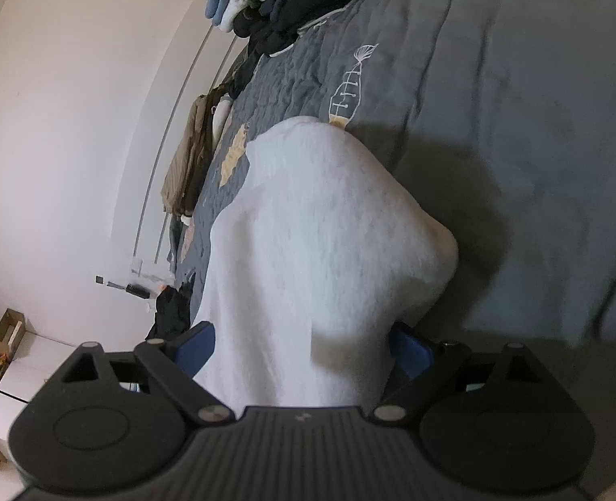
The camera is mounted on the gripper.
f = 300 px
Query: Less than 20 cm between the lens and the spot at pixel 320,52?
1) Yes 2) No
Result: 2)
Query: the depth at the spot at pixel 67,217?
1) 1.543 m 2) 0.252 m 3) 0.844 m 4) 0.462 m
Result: 1)
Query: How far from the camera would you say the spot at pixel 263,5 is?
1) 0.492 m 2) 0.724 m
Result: 1)
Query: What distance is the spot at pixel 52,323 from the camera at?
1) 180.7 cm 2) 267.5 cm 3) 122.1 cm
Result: 1)
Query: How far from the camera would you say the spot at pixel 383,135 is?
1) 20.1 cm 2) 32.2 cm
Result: 1)
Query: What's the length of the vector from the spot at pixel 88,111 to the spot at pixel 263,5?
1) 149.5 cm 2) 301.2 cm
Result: 1)
